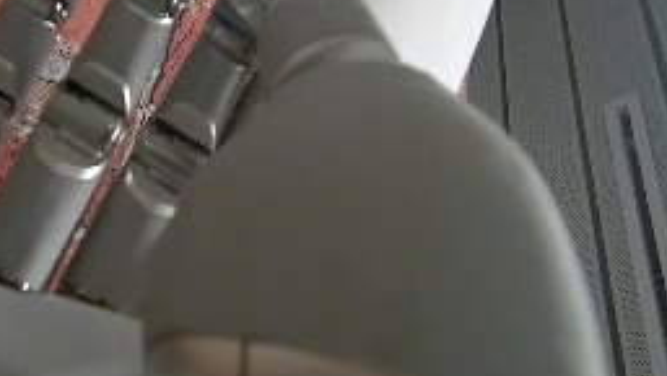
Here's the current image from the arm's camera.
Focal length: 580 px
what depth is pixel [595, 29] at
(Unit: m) 1.93
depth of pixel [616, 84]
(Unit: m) 1.80
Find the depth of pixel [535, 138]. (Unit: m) 1.88
